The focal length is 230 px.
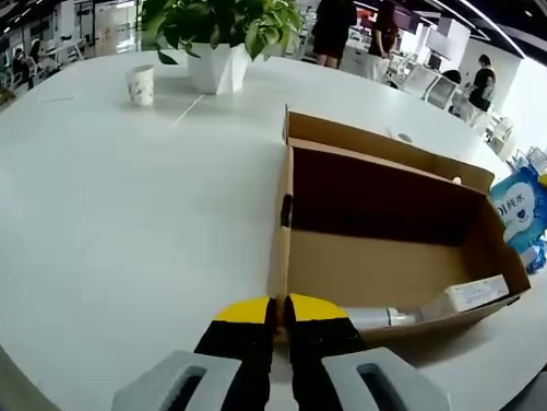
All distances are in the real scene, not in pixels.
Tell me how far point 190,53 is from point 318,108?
31.8 centimetres

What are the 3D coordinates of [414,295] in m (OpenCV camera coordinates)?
(0.152, 0.101, 0.203)

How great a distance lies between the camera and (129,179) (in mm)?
274

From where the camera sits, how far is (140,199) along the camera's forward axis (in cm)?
25.5

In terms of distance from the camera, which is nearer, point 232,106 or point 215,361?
point 215,361

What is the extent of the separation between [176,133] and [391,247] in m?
0.370

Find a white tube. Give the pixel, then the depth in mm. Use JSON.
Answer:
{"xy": [369, 317], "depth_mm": 184}

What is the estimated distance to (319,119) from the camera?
0.337m

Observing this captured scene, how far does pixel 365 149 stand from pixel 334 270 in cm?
23.1

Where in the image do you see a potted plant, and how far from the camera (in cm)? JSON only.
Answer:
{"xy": [218, 22], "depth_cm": 33.0}

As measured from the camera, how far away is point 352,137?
34.8 cm

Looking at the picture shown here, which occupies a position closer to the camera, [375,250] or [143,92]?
[375,250]

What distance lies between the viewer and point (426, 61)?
263.0cm

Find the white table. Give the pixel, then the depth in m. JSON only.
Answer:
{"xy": [109, 219], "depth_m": 0.227}

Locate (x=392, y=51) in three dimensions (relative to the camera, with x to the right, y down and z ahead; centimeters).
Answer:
(153.2, -196.7, 218.7)

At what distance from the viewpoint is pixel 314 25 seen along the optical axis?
2.138m

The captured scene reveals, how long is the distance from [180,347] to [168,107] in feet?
1.463

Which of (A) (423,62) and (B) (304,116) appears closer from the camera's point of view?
(B) (304,116)

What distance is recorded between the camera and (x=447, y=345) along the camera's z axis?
0.498ft

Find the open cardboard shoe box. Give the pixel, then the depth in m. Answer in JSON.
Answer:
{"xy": [393, 262], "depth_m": 0.228}

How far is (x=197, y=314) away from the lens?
7.13 inches
